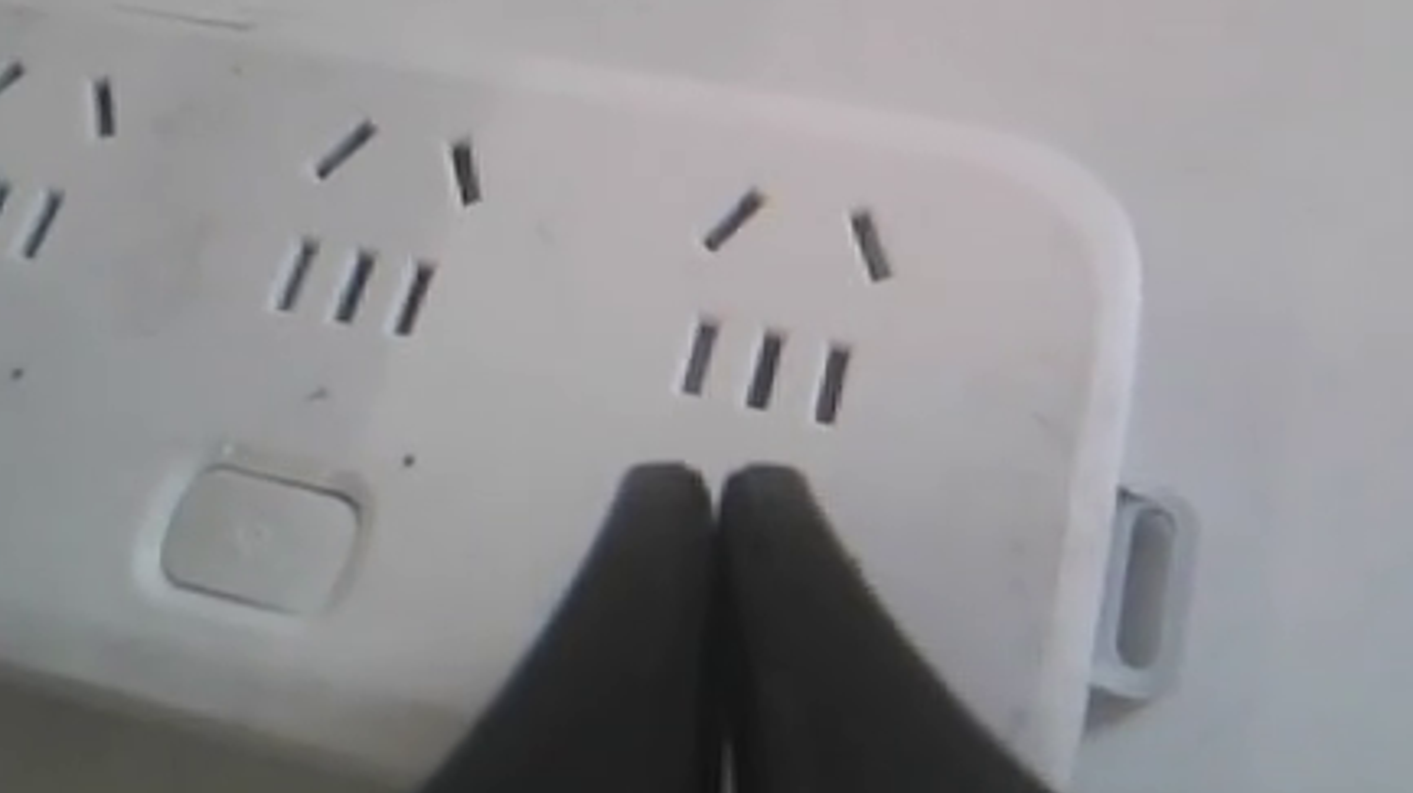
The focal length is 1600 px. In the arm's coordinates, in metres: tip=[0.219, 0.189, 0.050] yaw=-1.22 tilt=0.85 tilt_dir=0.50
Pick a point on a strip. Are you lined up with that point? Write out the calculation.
Strip: pixel (455, 354)
Spot straight below the gripper: (737, 709)
Gap right in the image ≈ -0.020 m
Gap up in the image ≈ 0.024 m
Image right, in the arm's axes = (cos(yaw), sin(yaw)) = (cos(-1.22), sin(-1.22)) = (0.344, -0.939)
Image up, in the arm's axes = (-sin(yaw), cos(yaw)) = (0.939, 0.344)
Move = gap right * image right + gap up * image up = -0.020 * (0.344, -0.939) + 0.024 * (0.939, 0.344) = (0.016, 0.027) m
Goal = tip + move = (0.219, 0.189) + (0.016, 0.027) = (0.235, 0.216) m
Distance to move = sqrt(0.016^2 + 0.027^2) = 0.031 m
Lined up (within 0.02 m)? 0.031 >= 0.02, so no
